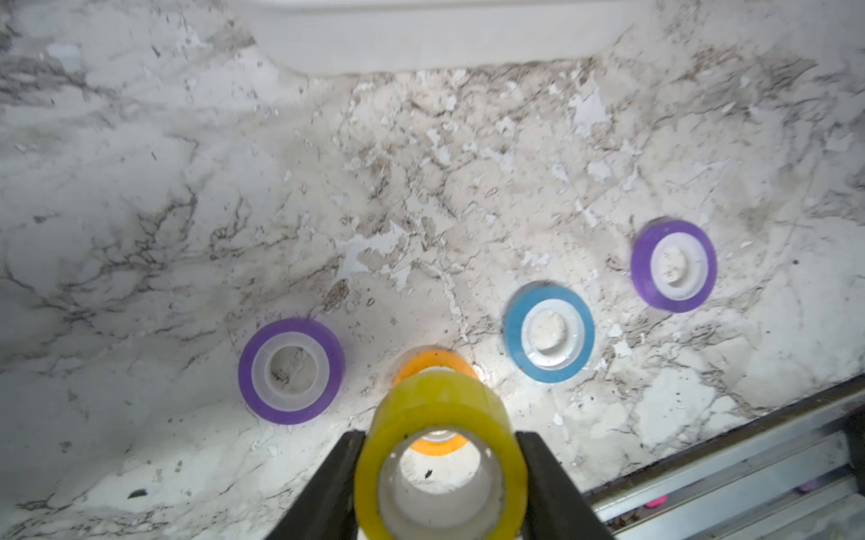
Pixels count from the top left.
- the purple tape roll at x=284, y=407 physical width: 2.1 in
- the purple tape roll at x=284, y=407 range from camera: 6.4 in
